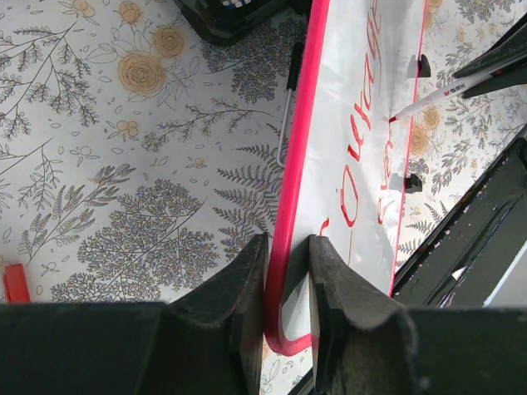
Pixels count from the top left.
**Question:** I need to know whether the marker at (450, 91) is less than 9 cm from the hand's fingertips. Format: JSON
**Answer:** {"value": false}

